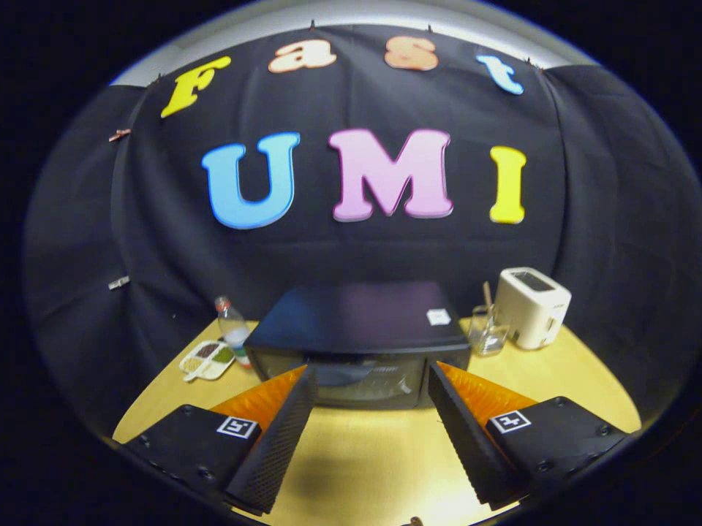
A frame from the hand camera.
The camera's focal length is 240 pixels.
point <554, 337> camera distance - 15.3 inches.
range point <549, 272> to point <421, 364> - 33.3 inches.
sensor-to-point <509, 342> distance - 18.6 inches.
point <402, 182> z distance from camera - 26.5 inches.
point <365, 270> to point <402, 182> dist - 13.7 inches.
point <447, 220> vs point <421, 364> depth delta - 16.6 inches.
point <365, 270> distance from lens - 30.5 inches.
